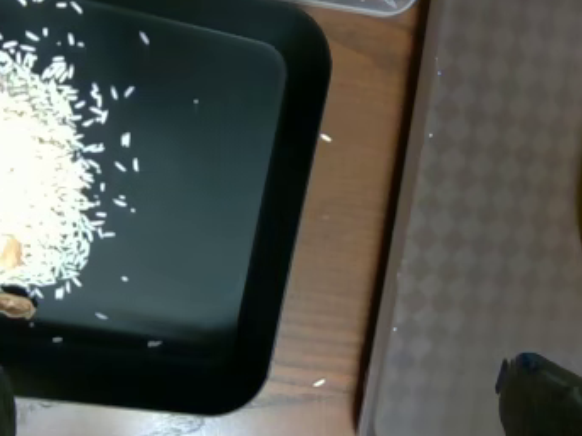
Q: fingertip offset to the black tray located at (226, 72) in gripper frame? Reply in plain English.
The gripper-frame move from the fingertips to the black tray located at (226, 72) is 1.2 centimetres to the left, 0.6 centimetres up and 20.1 centimetres forward.
